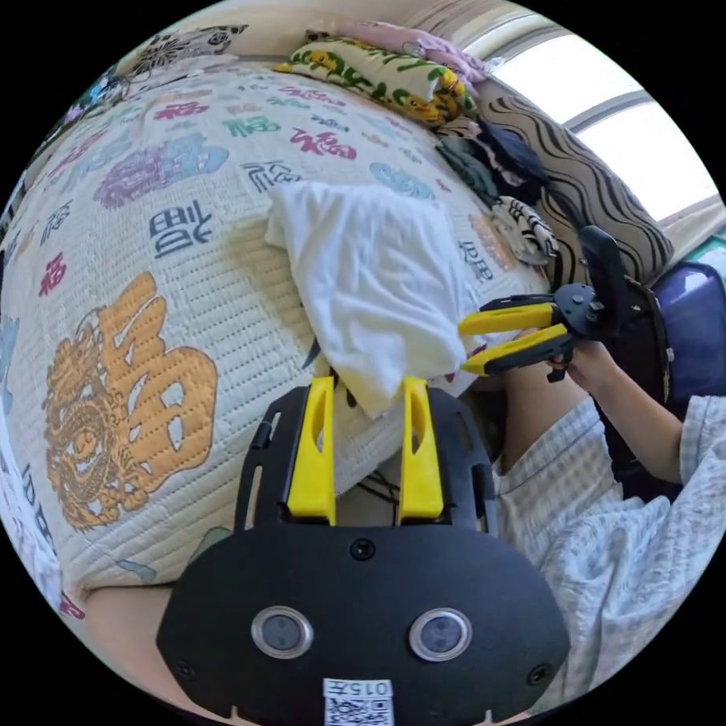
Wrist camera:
The distance from the camera to the point at (245, 403) comes out to 14 cm.
Checking the point at (457, 502) against the point at (544, 450), the farther from the camera turns out to be the point at (544, 450).
Of the point at (202, 431) and the point at (508, 193), the camera is farther from the point at (508, 193).
